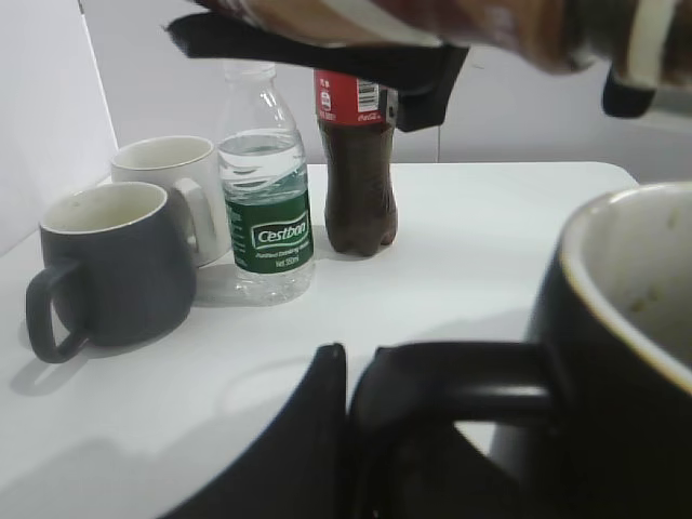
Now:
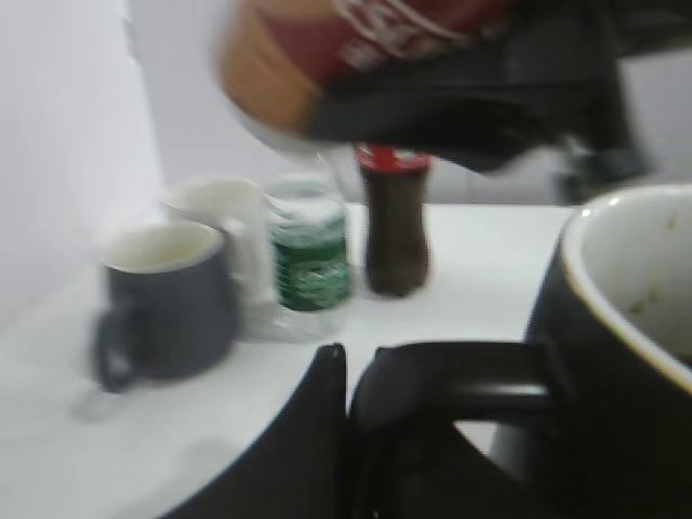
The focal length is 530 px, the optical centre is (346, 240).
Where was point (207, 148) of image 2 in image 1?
[160, 105]
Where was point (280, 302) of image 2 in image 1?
[237, 263]
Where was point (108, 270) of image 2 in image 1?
[44, 233]
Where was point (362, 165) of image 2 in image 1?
[324, 119]
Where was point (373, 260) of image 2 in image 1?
[336, 217]
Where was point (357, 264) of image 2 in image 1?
[319, 223]
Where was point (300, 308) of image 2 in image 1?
[258, 270]
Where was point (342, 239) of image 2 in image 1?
[303, 197]
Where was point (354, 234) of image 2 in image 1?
[316, 192]
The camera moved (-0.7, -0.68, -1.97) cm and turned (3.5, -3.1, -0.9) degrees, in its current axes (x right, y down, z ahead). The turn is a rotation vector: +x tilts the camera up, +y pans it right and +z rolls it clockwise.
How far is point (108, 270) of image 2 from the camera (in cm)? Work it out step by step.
Same point in image 1: (44, 233)
Lens distortion: small
With the camera's turn undone = (44, 233) rotated by (-3.5, 3.1, 0.9) degrees = (81, 261)
Shift in x = 81 - 108 = -27 px
Pixels from centre = 81 - 346 = -265 px
Depth = (focal length * move right - pixels from centre * move ahead) / shift = (530 * (-0.7) - (-265) * (-1.97)) / (-27) = (-371 - 522.05) / (-27) = -893.05 / (-27) = 33.1 cm
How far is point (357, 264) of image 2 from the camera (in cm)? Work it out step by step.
Same point in image 1: (319, 223)
Lens distortion: small
With the camera's turn undone = (319, 223) rotated by (-3.5, 3.1, 0.9) degrees = (348, 255)
Shift in x = 348 - 357 = -9 px, too small to triangulate
Depth by eye ~ 50.4 cm
